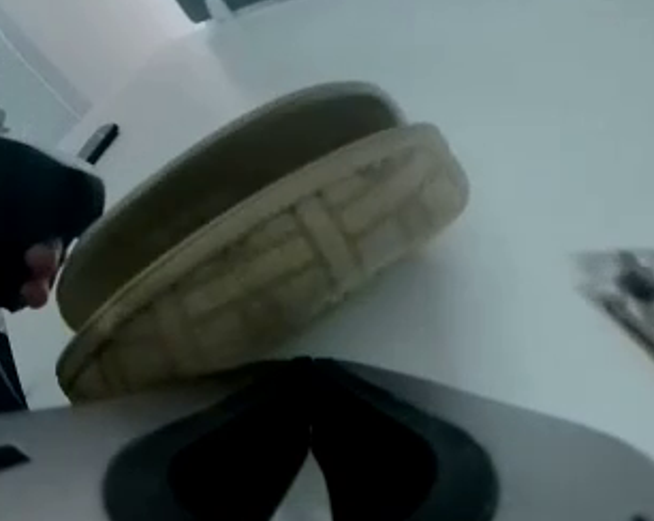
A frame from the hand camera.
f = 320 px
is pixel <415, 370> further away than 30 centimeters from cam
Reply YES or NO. NO
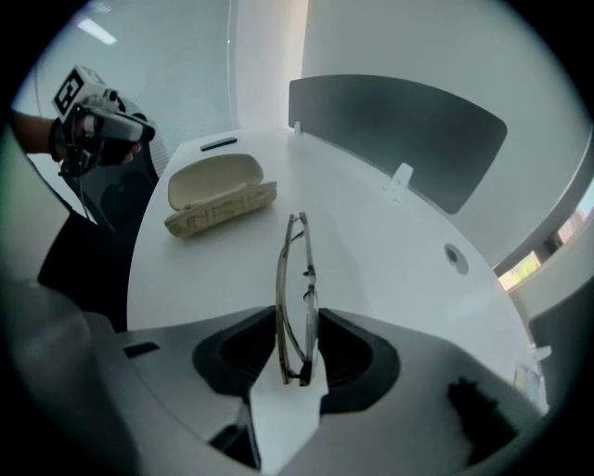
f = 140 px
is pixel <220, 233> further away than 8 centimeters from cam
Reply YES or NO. YES
